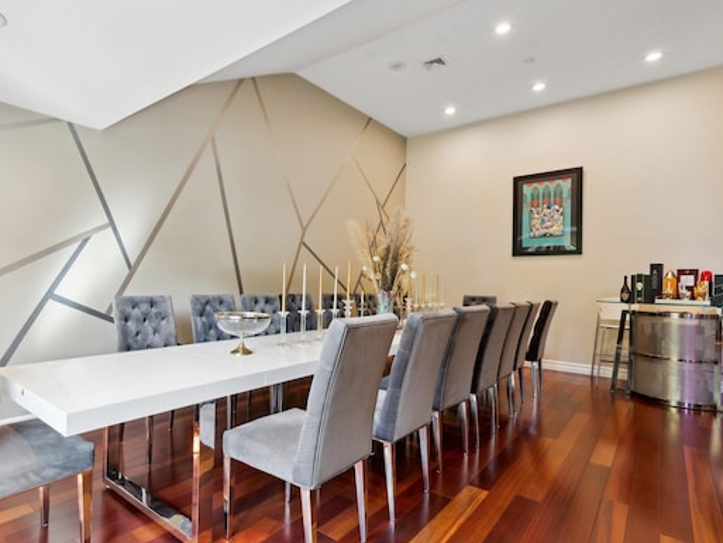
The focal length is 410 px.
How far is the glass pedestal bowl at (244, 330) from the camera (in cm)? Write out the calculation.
Edge pixels: (214, 317), (271, 317)
Physical size ≈ 29.4 cm
Size in pixels = 271 - 214 = 57 px
Distance from the camera = focal length * physical size / size in pixels = 410 * 29.4 / 57 = 211.5 cm
